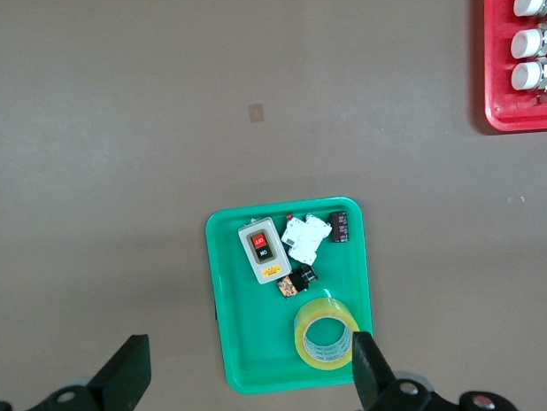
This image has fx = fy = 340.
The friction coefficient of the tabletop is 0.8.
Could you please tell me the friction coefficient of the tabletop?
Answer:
0.8
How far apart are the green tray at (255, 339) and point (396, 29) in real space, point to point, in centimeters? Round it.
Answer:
Just about 59 cm.
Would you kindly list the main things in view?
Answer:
Two trays, a roll of tape, a switch box, small electrical parts, white-capped bottles, gripper fingers
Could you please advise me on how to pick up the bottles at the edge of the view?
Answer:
Grip each bottle gently around its body and keep it upright once lifted so that nothing can spill.
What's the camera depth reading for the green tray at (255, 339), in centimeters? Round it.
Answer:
About 62 cm from the camera.
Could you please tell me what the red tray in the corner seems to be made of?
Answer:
It seems to be made of plastic.
